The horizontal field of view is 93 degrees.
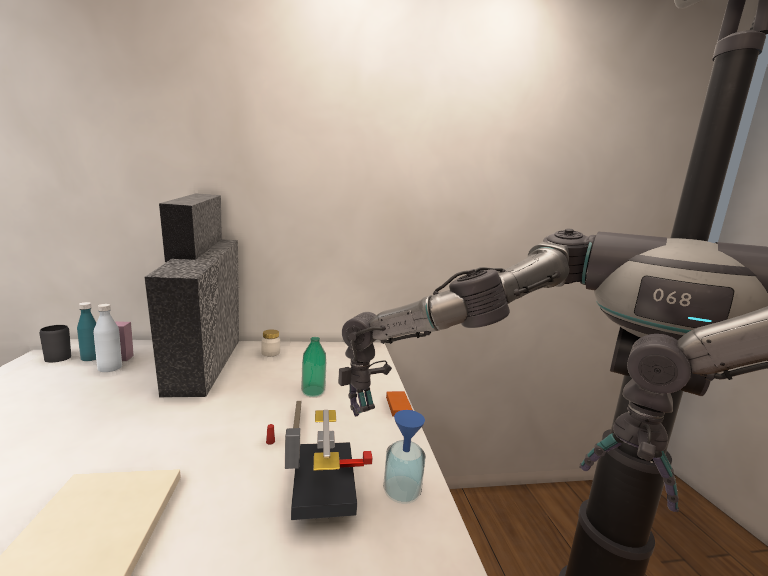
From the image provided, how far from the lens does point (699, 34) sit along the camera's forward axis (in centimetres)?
155.1

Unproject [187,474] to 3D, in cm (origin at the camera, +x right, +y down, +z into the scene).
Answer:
(-42.5, 40.4, 78.8)

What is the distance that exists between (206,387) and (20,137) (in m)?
1.089

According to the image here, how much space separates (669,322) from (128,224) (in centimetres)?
163.2

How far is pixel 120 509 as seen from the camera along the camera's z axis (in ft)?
2.181

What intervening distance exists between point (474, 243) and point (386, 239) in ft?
1.290

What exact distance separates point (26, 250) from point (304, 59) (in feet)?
4.026

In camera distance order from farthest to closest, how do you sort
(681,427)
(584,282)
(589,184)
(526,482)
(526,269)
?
(681,427) → (526,482) → (589,184) → (584,282) → (526,269)

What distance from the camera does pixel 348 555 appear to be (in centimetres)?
63.5

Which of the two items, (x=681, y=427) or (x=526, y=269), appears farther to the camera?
(x=681, y=427)

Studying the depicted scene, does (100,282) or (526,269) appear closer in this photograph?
(526,269)

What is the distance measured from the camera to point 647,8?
4.888 feet

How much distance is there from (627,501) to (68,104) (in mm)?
1934

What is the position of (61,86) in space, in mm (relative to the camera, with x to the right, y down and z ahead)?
(-1089, -680, 1229)

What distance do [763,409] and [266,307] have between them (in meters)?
2.350

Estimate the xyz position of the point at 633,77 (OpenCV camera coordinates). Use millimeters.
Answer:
(1060, -894, 1547)

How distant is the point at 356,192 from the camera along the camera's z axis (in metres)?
1.468

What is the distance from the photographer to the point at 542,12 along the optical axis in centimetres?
142.7

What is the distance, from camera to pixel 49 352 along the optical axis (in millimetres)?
1214

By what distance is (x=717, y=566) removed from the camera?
1.570 meters

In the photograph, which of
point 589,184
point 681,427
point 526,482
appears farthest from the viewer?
point 681,427

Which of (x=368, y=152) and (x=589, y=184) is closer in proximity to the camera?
(x=368, y=152)

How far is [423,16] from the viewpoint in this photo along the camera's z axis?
53.59 inches
